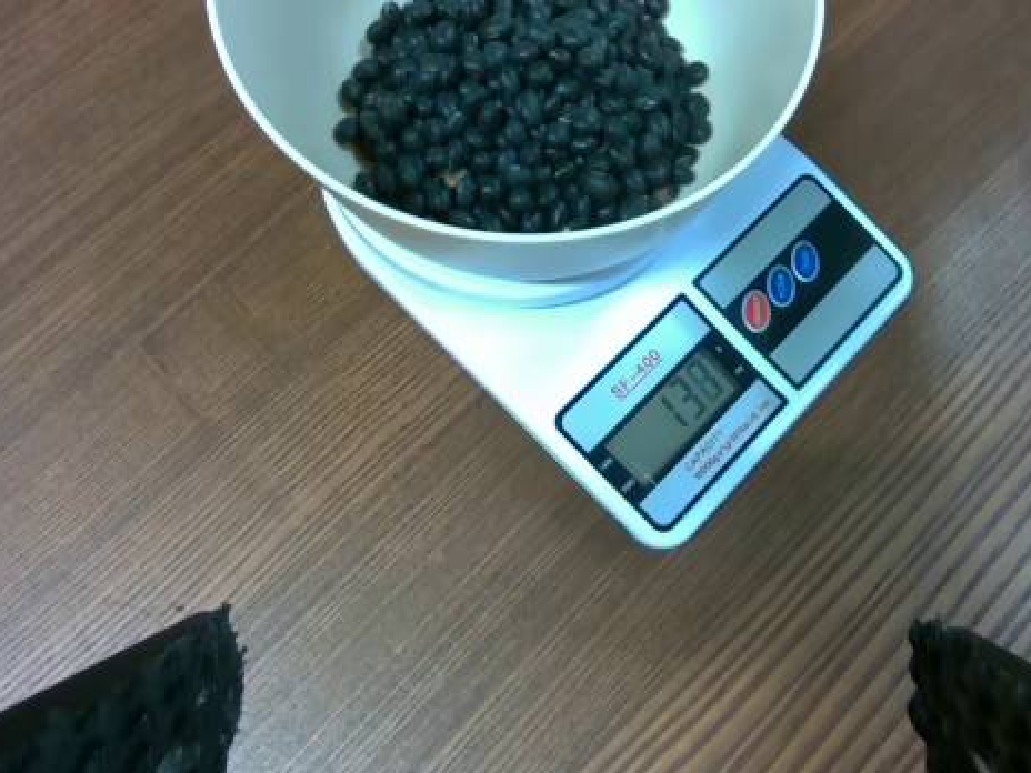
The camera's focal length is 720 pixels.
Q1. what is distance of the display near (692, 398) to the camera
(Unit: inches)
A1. Approx. 10.2 in

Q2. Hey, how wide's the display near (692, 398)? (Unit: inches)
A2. Approx. 0.8 in

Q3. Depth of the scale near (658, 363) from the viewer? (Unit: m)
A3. Approx. 0.258 m

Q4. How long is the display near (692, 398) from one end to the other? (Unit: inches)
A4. Approx. 2.0 in

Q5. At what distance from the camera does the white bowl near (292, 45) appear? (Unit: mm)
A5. Approx. 221 mm

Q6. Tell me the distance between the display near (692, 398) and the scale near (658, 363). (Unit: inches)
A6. Approx. 0.7 in

